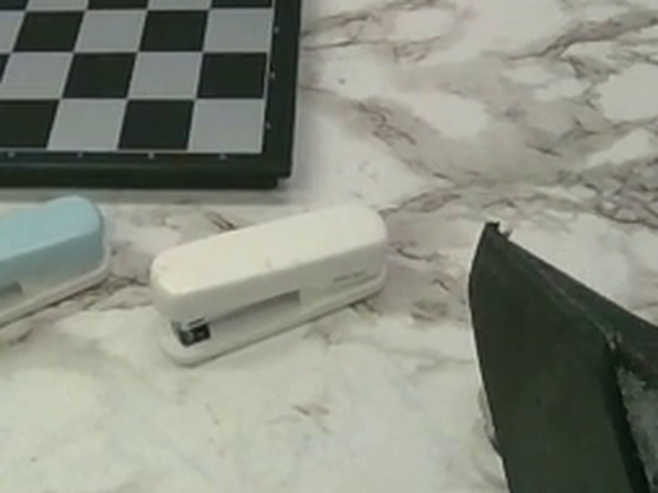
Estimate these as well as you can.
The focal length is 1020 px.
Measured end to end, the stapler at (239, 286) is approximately 10 centimetres.
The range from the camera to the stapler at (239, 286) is 42 centimetres.
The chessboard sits 58 centimetres from the camera.
